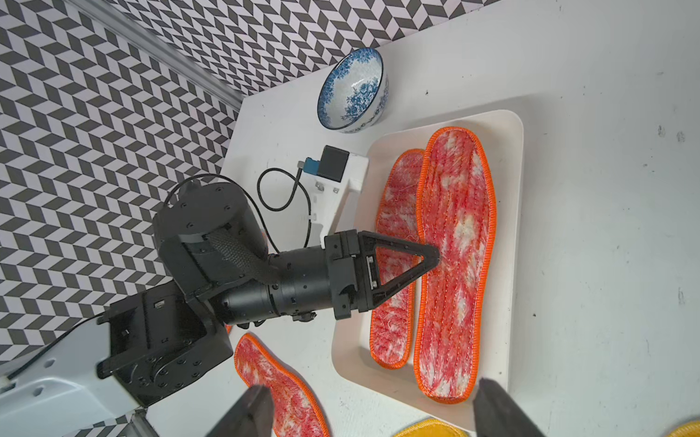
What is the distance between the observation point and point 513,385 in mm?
266

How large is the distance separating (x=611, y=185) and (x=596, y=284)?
8.0 centimetres

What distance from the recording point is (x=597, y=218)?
26.3cm

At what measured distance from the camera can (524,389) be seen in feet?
0.85

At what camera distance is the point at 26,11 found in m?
0.52

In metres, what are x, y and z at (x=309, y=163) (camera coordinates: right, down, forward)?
(-0.038, -0.049, 0.297)

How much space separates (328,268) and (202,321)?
0.354 ft

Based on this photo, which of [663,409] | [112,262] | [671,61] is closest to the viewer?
[663,409]

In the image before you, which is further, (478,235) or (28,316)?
(28,316)

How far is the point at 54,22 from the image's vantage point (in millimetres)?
545

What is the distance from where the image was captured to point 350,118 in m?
0.48

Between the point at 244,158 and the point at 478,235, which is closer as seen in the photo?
the point at 478,235

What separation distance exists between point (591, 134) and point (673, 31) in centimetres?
10.4

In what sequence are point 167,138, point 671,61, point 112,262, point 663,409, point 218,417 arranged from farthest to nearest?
point 167,138 → point 112,262 → point 218,417 → point 671,61 → point 663,409

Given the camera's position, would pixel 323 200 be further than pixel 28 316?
No

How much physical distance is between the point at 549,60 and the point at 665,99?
0.353ft

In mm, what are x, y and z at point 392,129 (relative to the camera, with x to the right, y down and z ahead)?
(61, -117, 436)

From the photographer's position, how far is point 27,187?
531mm

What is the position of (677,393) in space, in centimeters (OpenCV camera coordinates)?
(22.0, 10.9, 20.9)

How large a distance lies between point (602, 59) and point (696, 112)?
0.292ft

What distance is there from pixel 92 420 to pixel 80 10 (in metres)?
0.68

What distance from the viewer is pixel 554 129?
0.999ft

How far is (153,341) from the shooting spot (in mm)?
235
